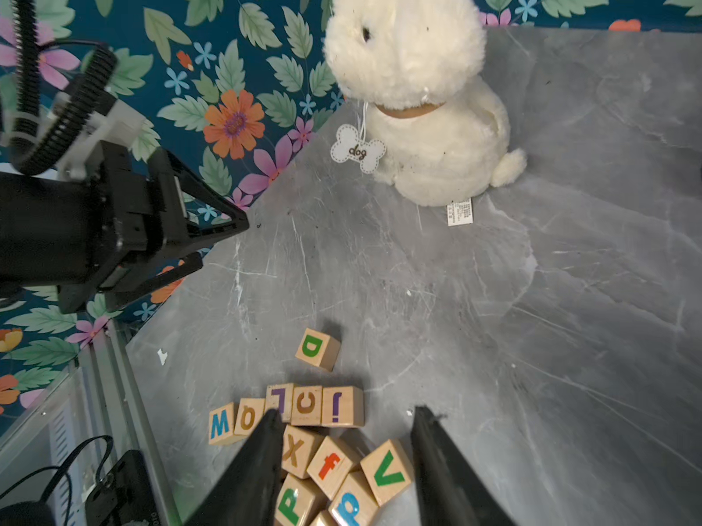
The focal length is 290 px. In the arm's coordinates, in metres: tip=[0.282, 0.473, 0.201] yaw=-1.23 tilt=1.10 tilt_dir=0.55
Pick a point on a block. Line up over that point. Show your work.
Block: at (387, 466)
Going straight down, the gripper lands at: (427, 452)
Gap right in the image ~ -0.025 m
Gap up in the image ~ -0.009 m
Image right, in the arm's axes = (cos(yaw), sin(yaw)) = (cos(-1.23), sin(-1.23)) = (0.334, -0.942)
Image up, in the arm's axes = (-sin(yaw), cos(yaw)) = (0.942, 0.334)
Move = gap right * image right + gap up * image up = -0.025 * (0.334, -0.942) + (-0.009) * (0.942, 0.334) = (-0.017, 0.021) m
Target = tip + move = (0.282, 0.473) + (-0.017, 0.021) = (0.265, 0.494) m
Distance to move = sqrt((-0.017)**2 + 0.021**2) = 0.027 m
Already lined up (within 0.02 m)? 0.027 >= 0.02, so no
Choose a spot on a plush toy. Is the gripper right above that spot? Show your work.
Plush toy: at (405, 50)
Going straight down, the gripper lands at: (427, 452)
Gap right in the image ~ 0.045 m (as if seen from straight overhead; perspective puts the point's pixel left of the landing spot)
Gap up in the image ~ 0.180 m
Image right, in the arm's axes = (cos(yaw), sin(yaw)) = (cos(-1.23), sin(-1.23)) = (0.334, -0.942)
Image up, in the arm's axes = (-sin(yaw), cos(yaw)) = (0.942, 0.334)
Move = gap right * image right + gap up * image up = 0.045 * (0.334, -0.942) + 0.180 * (0.942, 0.334) = (0.185, 0.018) m
Target = tip + move = (0.282, 0.473) + (0.185, 0.018) = (0.467, 0.491) m
Distance to move = sqrt(0.185**2 + 0.018**2) = 0.186 m
Lined up (within 0.02 m)? 0.186 >= 0.02, so no
